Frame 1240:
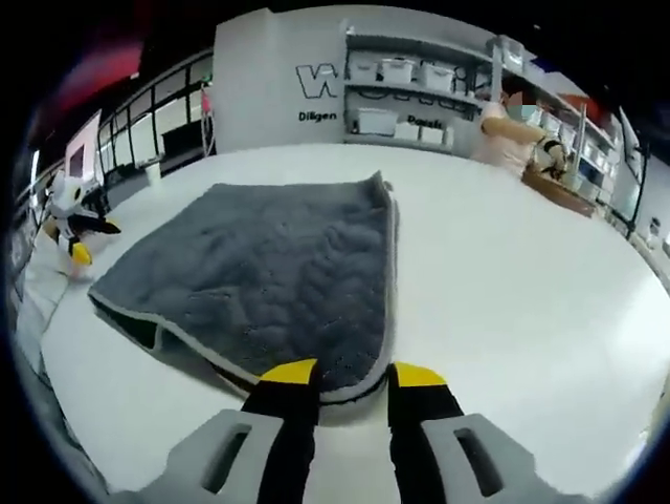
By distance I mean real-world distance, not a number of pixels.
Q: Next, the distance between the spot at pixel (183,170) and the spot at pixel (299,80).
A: They're about 2.130m apart.
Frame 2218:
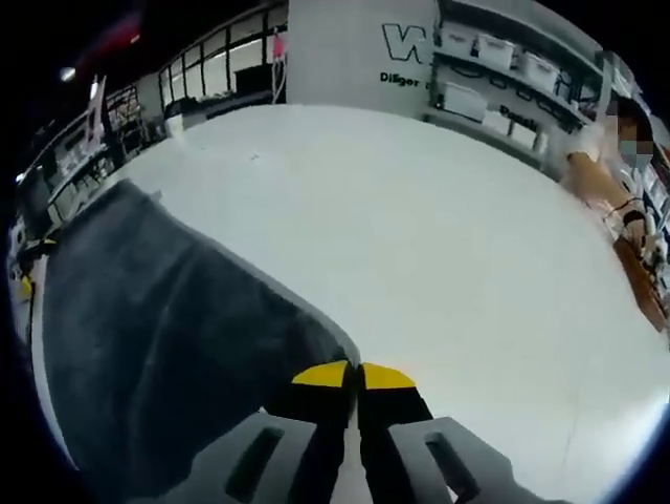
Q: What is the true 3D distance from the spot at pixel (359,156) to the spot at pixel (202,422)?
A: That's roughly 0.365m.
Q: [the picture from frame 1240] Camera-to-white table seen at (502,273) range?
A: The white table seen at (502,273) sits about 0.198m away.
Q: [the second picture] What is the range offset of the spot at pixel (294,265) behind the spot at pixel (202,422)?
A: Approximately 0.087m.
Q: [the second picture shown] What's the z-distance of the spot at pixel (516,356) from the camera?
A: It's about 0.118m away.
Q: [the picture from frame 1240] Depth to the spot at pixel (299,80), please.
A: 1.935m from the camera.
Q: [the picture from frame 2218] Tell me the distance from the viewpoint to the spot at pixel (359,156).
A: 0.321m from the camera.
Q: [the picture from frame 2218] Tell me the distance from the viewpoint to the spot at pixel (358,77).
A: Its depth is about 1.837m.
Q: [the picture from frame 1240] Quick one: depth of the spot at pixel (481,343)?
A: Maybe 0.132m.
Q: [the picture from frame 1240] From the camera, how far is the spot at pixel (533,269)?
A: The camera is 0.202m from the spot at pixel (533,269).
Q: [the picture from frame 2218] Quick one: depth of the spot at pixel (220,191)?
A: About 0.239m from the camera.
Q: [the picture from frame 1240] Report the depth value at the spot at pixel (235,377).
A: Its depth is about 0.099m.
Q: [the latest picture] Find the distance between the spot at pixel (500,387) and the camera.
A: Roughly 0.105m.
